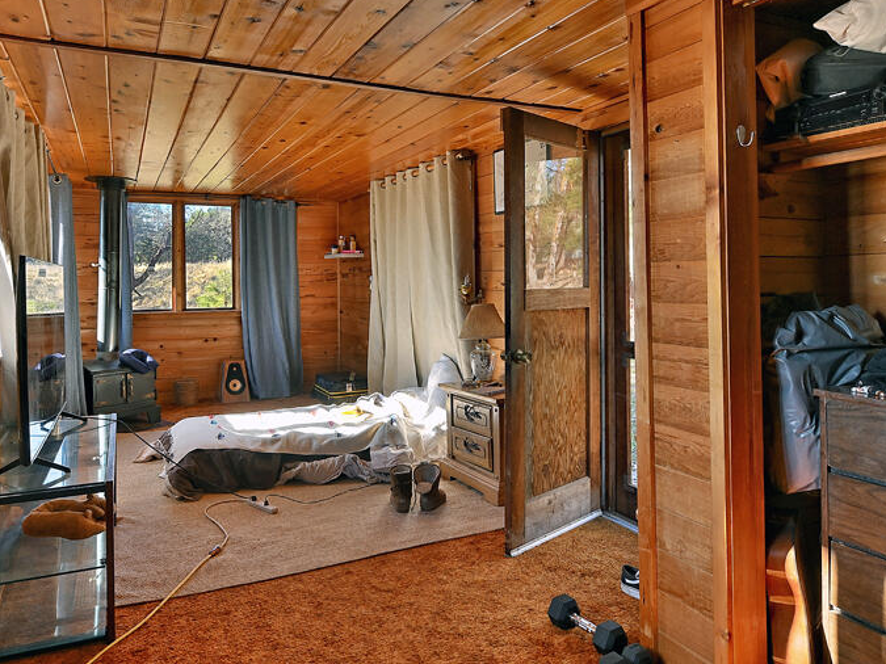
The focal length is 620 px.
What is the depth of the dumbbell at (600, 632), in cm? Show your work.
Endpoints: (550, 601), (624, 647)
True size: about 30.9 cm
Size in pixels = sqrt((624 - 550)^2 + (647 - 601)^2) = 87 px
Distance = focal length * true size / size in pixels = 620 * 30.9 / 87 = 220.2 cm
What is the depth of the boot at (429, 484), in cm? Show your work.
Endpoints: (424, 461), (432, 510)
True size: about 28.1 cm
Size in pixels = sqrt((432 - 424)^2 + (510 - 461)^2) = 50 px
Distance = focal length * true size / size in pixels = 620 * 28.1 / 50 = 348.4 cm
